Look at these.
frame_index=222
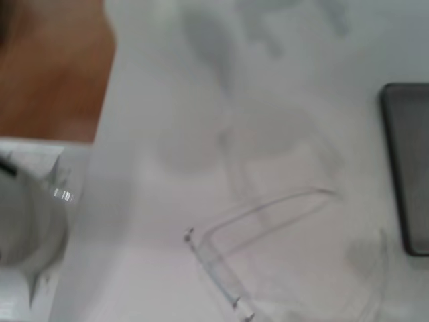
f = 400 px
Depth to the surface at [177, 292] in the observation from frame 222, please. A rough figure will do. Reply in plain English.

Close to 14 inches.

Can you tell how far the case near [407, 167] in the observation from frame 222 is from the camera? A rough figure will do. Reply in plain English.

15 inches.

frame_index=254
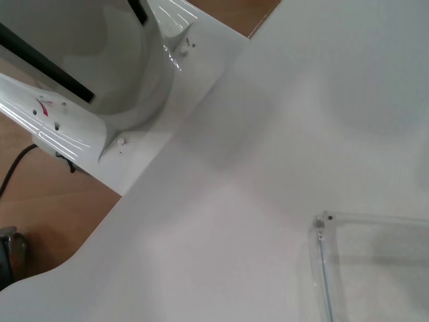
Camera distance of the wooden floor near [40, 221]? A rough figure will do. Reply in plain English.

It's 28 inches away.

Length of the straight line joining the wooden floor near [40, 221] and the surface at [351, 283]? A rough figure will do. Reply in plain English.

roughly 24 inches

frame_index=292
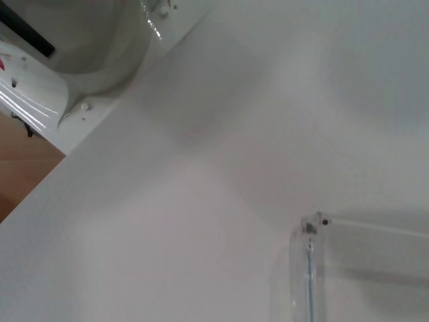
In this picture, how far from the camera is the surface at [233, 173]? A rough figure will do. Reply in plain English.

Looks like 9 inches.

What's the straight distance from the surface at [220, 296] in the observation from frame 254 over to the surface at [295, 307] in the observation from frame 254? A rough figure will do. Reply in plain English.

It's about 2 inches.

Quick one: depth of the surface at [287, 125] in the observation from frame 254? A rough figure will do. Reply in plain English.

I'd estimate 11 inches.

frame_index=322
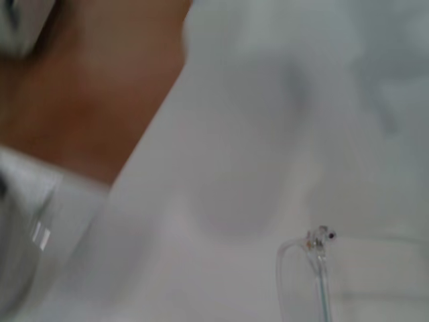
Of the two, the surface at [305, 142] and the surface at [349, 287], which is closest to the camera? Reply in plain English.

Looks like the surface at [349, 287].

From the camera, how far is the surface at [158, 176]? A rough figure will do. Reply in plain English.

Its depth is about 12 inches.

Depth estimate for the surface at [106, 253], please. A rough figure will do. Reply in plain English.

It's roughly 11 inches from the lens.

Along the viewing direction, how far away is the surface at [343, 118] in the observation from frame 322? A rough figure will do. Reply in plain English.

14 inches from the camera.

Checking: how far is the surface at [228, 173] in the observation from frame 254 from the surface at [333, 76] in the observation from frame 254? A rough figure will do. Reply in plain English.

Best guess: 4 inches.

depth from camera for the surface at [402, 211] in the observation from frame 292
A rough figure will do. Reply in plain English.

About 9 inches from the camera.

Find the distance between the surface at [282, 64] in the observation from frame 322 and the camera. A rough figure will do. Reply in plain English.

Roughly 14 inches.

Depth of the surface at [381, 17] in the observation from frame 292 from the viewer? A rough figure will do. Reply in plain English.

The surface at [381, 17] in the observation from frame 292 sits about 9 inches away.

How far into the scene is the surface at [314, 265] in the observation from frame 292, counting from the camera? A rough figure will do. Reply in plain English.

That's 9 inches.

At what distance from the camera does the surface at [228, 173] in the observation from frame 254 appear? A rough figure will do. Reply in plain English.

Its depth is about 11 inches.

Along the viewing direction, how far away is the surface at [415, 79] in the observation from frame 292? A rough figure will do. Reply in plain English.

Roughly 9 inches.

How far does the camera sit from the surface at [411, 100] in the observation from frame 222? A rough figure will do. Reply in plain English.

Maybe 16 inches.

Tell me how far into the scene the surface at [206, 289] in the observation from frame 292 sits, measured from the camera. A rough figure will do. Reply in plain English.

The camera is 9 inches from the surface at [206, 289] in the observation from frame 292.

